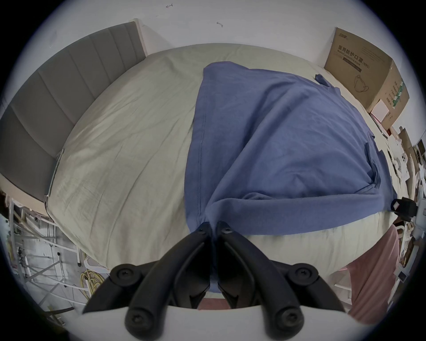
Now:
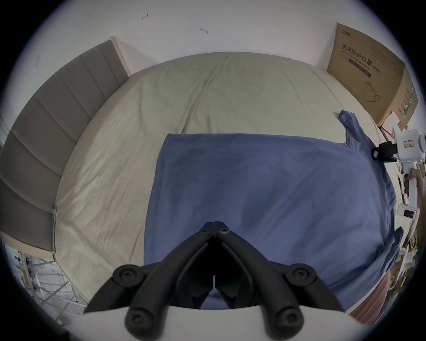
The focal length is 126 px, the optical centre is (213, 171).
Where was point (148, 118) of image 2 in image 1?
[181, 71]
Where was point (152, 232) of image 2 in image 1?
[195, 117]
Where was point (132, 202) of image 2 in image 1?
[173, 106]
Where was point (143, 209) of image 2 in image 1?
[185, 107]
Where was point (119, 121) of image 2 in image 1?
[150, 75]
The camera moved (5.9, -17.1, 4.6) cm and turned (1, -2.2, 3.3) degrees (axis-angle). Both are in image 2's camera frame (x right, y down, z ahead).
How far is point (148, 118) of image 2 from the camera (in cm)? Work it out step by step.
Match in image 1: (181, 71)
Lens distortion: too large to triangulate
Depth ≈ 27.2 cm
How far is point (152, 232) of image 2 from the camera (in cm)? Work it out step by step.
Match in image 1: (195, 117)
Lens distortion: too large to triangulate
Depth ≈ 15.3 cm
